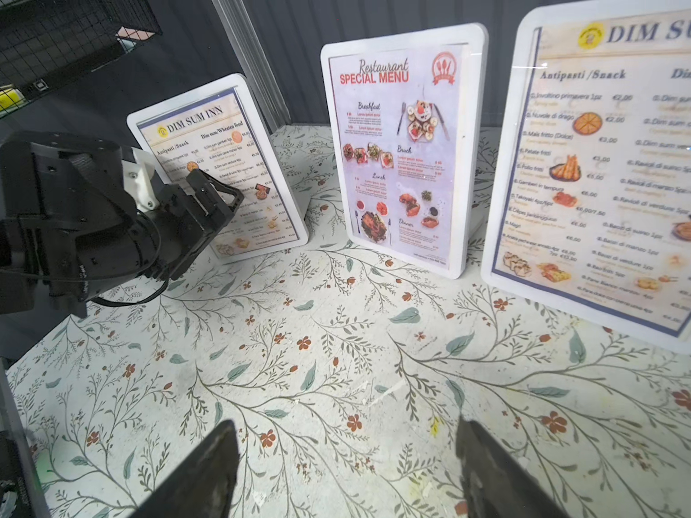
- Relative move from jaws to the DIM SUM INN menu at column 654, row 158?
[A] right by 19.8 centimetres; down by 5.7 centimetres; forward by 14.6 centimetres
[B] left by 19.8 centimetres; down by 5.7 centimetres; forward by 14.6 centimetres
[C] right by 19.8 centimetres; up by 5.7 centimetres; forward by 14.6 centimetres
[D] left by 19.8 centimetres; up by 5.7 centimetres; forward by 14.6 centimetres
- [C] right by 19.8 centimetres; up by 5.7 centimetres; forward by 14.6 centimetres
